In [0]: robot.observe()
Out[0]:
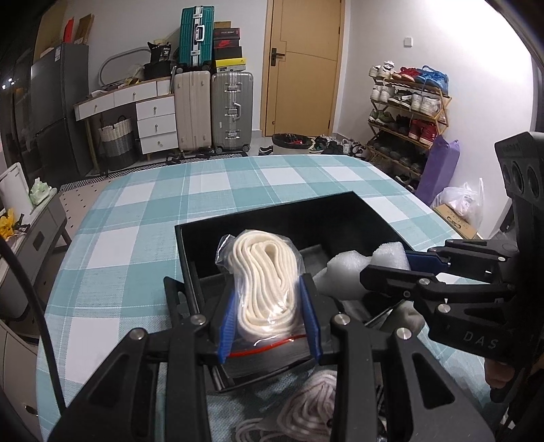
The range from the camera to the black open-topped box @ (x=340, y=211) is 22 cm.
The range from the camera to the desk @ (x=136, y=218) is 28 cm.
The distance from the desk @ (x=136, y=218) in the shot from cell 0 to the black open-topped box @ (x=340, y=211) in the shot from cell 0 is 29 cm.
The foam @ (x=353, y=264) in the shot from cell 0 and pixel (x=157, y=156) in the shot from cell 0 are 194 cm apart.
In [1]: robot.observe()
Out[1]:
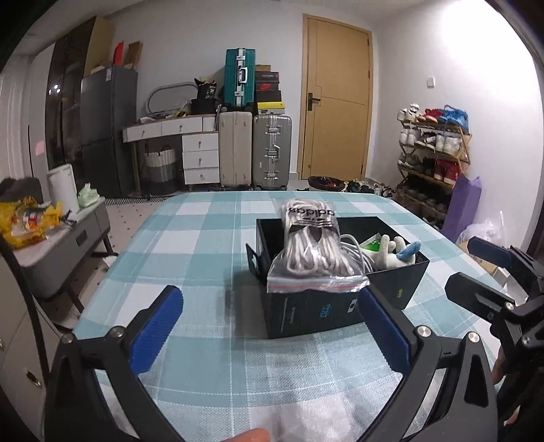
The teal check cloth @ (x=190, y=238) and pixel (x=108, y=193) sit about 214 cm from each other.
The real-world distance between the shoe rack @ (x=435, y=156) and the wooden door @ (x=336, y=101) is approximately 133 cm.
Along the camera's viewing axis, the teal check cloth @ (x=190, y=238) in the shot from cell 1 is 34 cm out.
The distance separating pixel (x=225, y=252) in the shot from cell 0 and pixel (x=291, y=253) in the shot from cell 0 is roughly 4 cm.
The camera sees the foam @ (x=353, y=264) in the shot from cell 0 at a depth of 15 cm.
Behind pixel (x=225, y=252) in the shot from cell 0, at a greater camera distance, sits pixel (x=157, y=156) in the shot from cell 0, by 149 cm.
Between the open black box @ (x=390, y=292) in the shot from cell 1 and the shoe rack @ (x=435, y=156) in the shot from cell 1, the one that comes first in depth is the open black box.
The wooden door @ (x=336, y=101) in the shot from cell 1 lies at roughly 204 cm from the camera.
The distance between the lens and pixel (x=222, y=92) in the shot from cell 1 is 162 cm.
